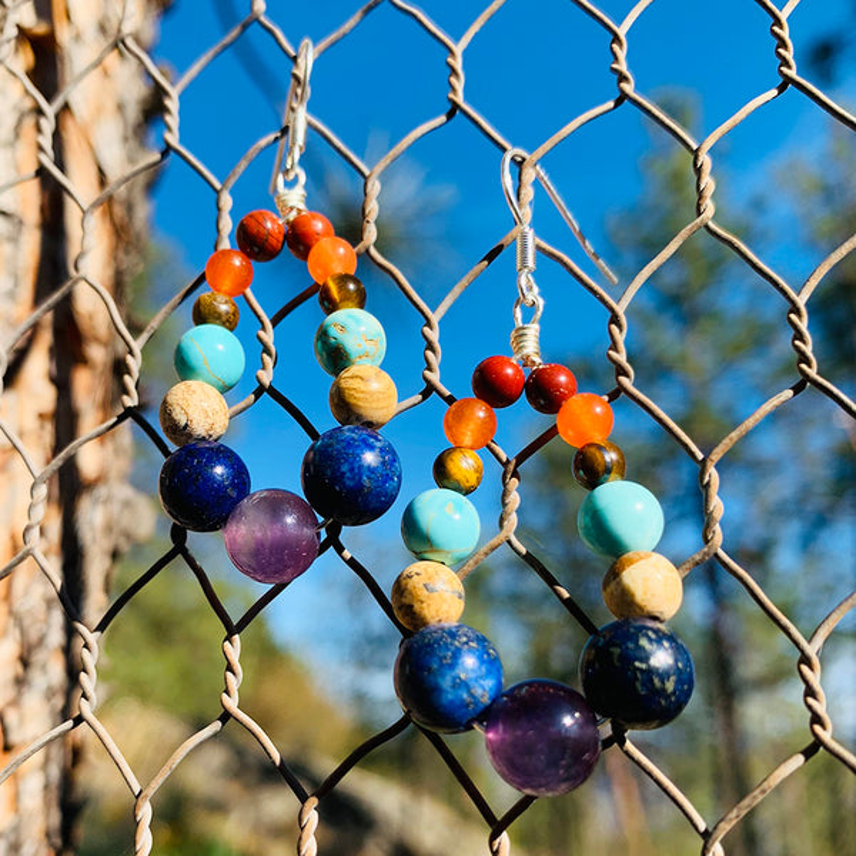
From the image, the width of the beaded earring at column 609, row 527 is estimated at 2.0 cm.
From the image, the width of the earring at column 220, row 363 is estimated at 1.8 cm.
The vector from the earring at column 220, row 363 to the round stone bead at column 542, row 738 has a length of 4.3 cm.
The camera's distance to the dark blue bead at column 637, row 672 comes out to 8.3 cm.
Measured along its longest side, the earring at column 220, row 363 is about 4.4 cm.
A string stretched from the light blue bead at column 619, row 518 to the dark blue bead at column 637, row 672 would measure 1.2 cm.
